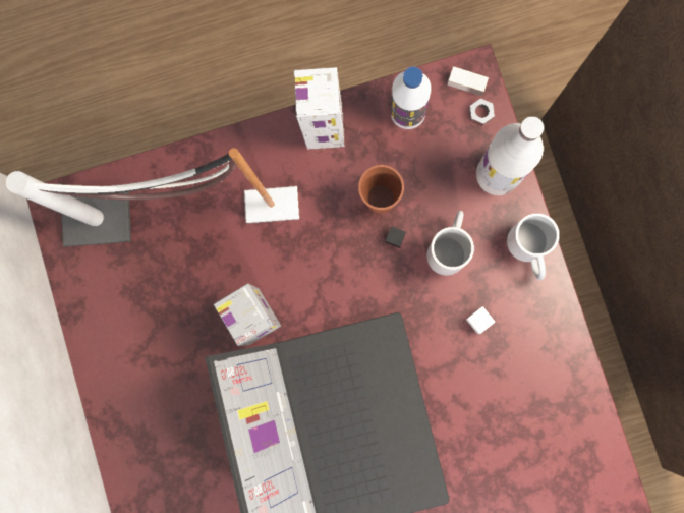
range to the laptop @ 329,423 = 1.3 metres
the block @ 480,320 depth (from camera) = 1.3 metres
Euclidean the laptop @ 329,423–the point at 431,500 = 0.2 metres
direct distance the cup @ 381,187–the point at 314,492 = 0.5 metres
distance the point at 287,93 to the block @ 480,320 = 1.1 metres
